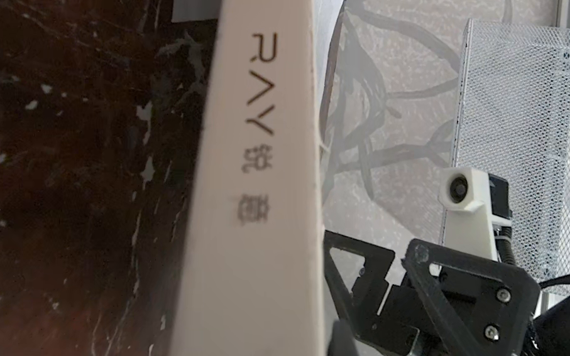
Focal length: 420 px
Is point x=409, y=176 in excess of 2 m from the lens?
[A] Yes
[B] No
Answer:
B
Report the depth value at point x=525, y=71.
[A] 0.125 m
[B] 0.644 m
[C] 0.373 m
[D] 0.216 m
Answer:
B
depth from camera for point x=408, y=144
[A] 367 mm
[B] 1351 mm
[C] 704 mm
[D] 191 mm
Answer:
C
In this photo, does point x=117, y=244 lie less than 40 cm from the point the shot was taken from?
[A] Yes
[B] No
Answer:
A
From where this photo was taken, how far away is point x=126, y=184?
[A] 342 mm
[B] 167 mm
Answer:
B
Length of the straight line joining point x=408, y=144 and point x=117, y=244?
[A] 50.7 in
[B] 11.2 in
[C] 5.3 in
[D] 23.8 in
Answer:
D
